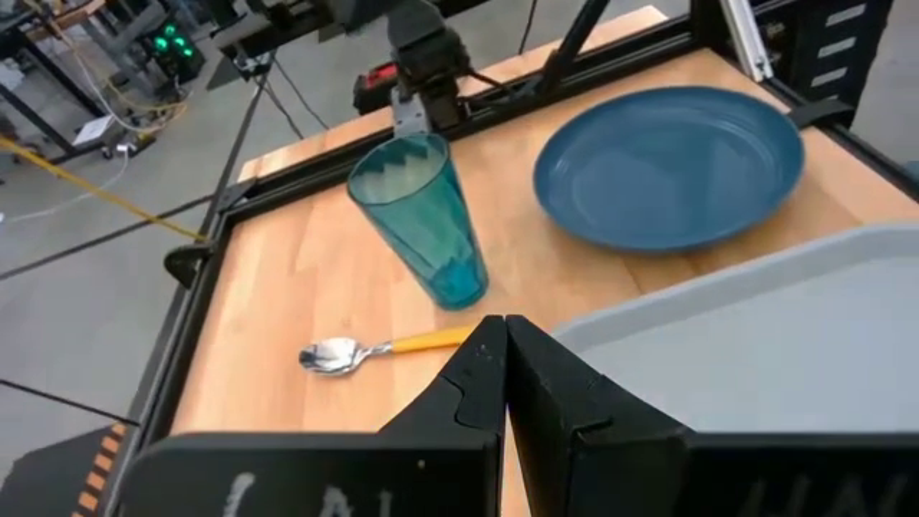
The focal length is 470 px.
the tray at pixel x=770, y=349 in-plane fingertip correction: 8.5 in to the right, 4.7 in down
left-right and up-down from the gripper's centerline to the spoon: 5.4 in to the left, 7.3 in down
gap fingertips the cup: 11.1 in
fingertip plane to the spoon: 11.8 in
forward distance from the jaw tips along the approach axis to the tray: 7.9 in
